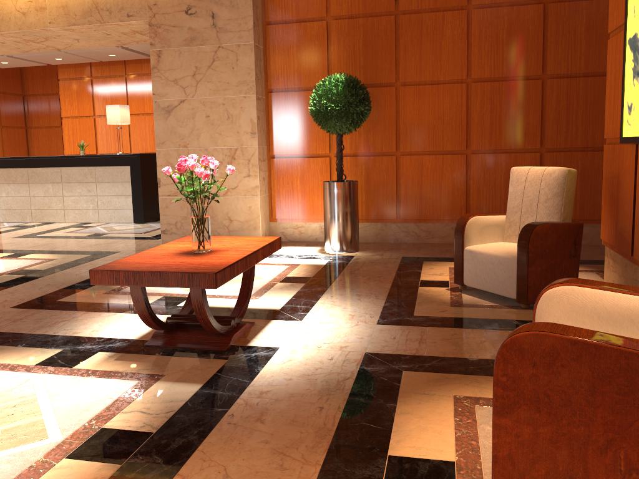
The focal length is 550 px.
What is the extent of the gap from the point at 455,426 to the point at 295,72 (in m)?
5.19

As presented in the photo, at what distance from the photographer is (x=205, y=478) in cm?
195

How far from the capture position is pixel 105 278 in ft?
9.60

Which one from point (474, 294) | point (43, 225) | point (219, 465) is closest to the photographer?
point (219, 465)

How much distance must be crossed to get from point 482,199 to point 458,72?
1.47m

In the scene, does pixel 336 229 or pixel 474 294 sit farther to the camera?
pixel 336 229

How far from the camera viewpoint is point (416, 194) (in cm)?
653

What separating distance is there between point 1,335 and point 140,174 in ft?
18.6

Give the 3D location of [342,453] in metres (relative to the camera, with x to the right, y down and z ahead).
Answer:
(0.09, 0.89, 2.08)

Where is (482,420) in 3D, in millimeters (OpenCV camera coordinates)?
(679, 847, 2309)

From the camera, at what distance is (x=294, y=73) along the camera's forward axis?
6.67 metres

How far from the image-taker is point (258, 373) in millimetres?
2854

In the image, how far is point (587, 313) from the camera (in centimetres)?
210

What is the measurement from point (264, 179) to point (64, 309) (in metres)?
3.16

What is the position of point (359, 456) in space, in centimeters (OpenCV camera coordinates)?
(15, 89, 206)

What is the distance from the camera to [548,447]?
1638 mm

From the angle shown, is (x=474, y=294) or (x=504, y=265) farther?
(x=474, y=294)

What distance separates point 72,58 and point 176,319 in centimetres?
858

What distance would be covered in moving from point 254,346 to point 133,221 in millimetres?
6495

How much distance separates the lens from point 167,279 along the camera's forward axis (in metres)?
2.85

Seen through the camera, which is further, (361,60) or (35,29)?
(35,29)

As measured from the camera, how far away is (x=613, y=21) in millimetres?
4121

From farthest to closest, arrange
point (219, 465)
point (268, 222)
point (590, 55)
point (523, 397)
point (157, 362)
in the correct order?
point (268, 222), point (590, 55), point (157, 362), point (219, 465), point (523, 397)
